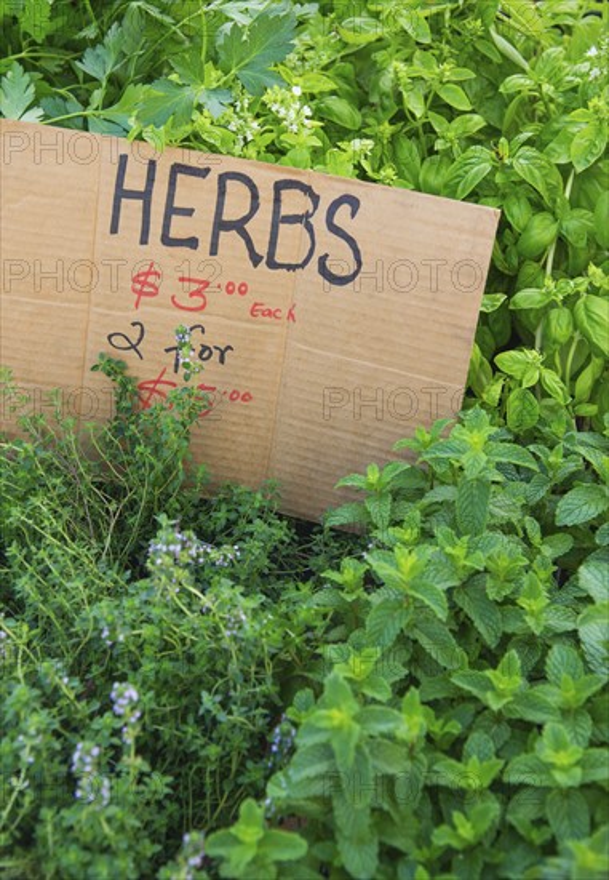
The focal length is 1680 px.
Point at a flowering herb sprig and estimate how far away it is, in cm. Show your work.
Location: (90, 775)
Edge pixels: (82, 743), (98, 805)
Apparent size = √((98 - 82)² + (805 - 743)²) = 64 px
Real size ≈ 3.5 cm
Distance from the camera = focal length × real size / apparent size = 1680 × 3.5 / 64 = 91.9 cm
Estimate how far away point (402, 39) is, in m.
1.215
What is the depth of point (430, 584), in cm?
96.6
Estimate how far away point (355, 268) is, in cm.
113.4
